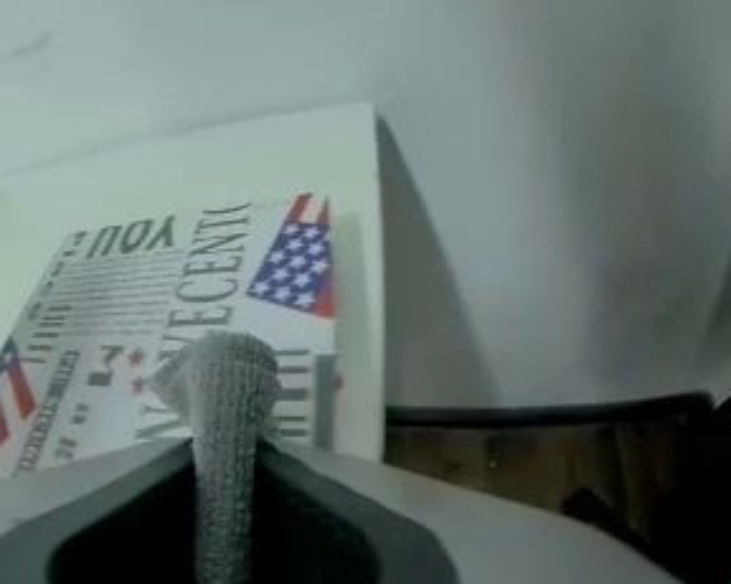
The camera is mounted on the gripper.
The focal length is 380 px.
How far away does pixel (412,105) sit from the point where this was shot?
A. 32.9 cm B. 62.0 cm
A
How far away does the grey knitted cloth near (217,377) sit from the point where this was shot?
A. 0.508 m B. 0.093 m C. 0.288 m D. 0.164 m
B
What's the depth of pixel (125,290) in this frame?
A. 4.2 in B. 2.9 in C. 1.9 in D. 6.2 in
D
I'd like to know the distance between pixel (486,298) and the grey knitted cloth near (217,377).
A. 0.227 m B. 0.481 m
B
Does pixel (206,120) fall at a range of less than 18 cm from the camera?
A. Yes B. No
B
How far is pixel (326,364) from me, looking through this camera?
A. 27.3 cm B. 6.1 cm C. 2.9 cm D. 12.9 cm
D
